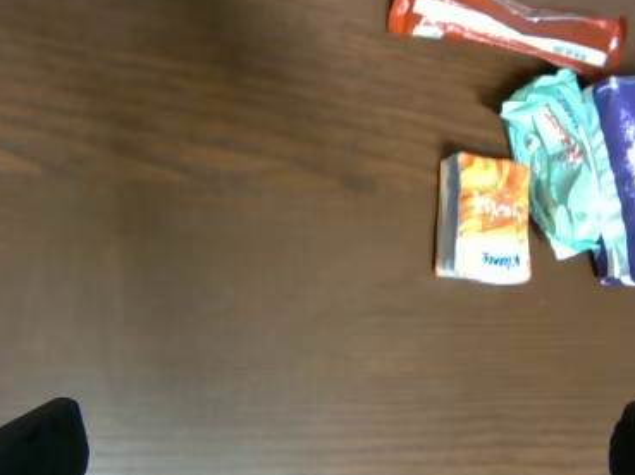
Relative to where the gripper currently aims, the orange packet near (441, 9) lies 5.7 centimeters to the right and 4.4 centimeters up.
